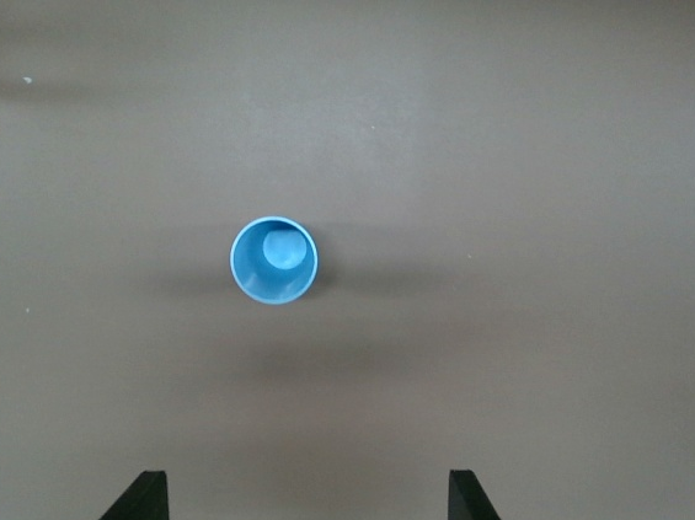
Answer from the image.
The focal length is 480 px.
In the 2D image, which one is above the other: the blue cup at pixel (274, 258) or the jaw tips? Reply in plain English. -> The blue cup at pixel (274, 258) appears above the jaw tips in the 2D image.
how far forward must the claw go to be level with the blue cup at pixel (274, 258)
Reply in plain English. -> In the gripper's forward direction, the gap from the tips to the blue cup at pixel (274, 258) measures 36.8cm.
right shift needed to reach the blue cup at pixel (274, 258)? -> No
